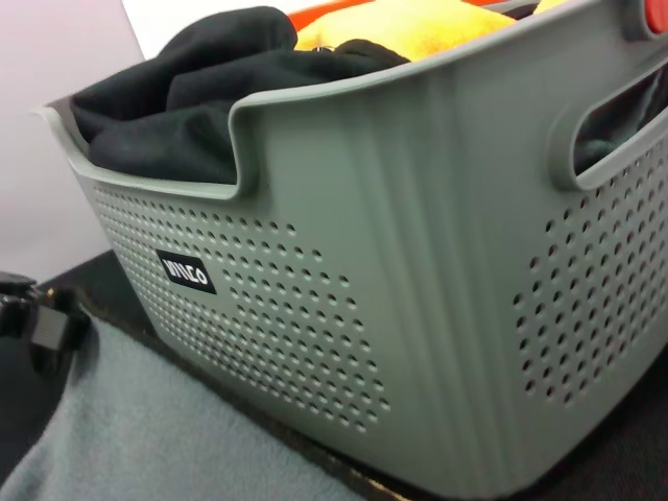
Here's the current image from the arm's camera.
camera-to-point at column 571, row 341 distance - 26.0 cm.
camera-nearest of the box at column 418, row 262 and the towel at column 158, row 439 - The box.
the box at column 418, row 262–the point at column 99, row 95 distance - 25.0 cm.
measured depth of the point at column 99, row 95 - 37.4 cm.
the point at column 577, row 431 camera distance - 28.0 cm.
